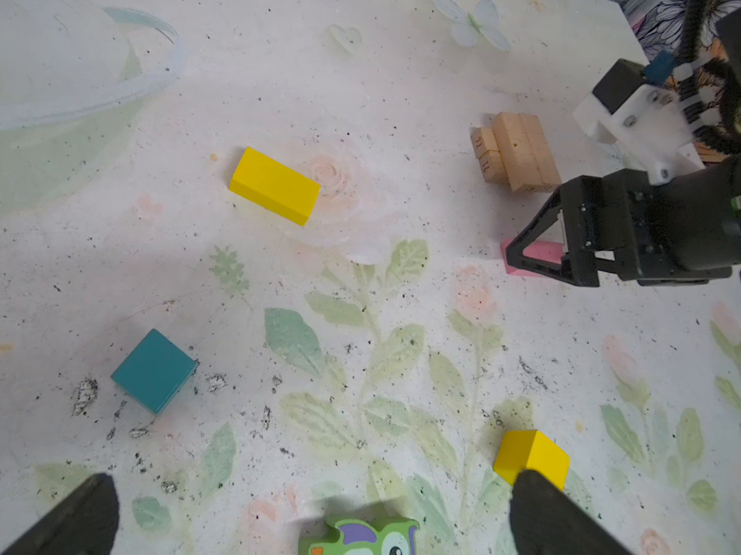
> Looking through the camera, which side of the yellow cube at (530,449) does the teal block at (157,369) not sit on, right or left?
right
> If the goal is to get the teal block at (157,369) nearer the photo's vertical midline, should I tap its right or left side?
left
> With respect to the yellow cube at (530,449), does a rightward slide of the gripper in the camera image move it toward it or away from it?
toward it
